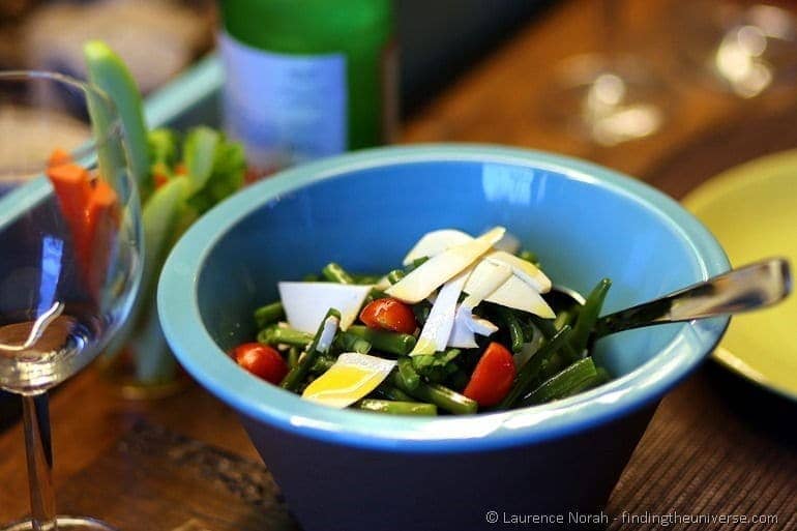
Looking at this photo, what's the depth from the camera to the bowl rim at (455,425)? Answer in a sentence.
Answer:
The bowl rim at (455,425) lies at roughly 23.7 in from the camera.
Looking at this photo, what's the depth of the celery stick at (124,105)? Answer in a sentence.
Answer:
The celery stick at (124,105) lies at roughly 31.3 in from the camera.
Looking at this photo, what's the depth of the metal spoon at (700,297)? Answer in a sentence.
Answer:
The metal spoon at (700,297) lies at roughly 25.7 in from the camera.
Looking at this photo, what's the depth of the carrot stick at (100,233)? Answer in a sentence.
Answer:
The carrot stick at (100,233) lies at roughly 26.9 in from the camera.
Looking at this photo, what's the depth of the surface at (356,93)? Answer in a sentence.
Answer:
The surface at (356,93) lies at roughly 37.5 in from the camera.
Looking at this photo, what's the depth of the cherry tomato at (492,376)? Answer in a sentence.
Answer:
The cherry tomato at (492,376) lies at roughly 26.4 in from the camera.
